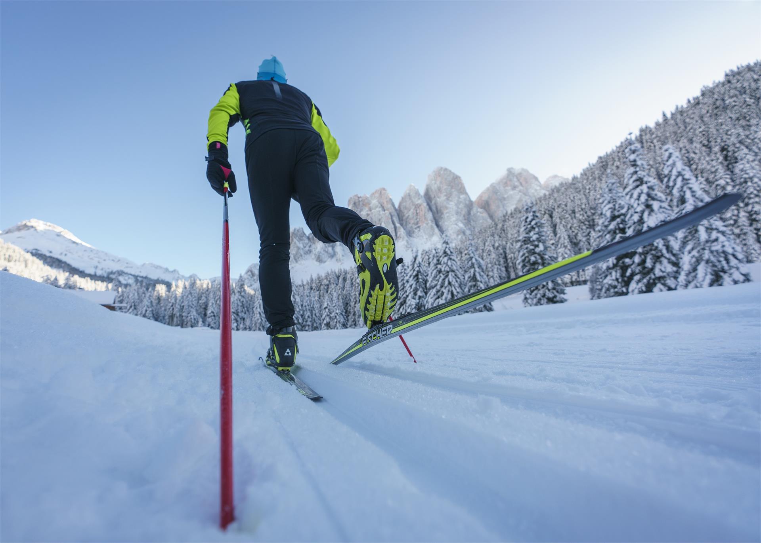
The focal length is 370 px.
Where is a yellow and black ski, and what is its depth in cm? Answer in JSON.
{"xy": [534, 277], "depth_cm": 104.6}
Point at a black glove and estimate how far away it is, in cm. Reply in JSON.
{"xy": [219, 168], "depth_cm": 153.8}
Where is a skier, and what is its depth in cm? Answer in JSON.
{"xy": [302, 180], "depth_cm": 160.5}
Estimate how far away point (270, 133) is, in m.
1.605
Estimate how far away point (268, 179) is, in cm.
160.9
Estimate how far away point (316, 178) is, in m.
1.603
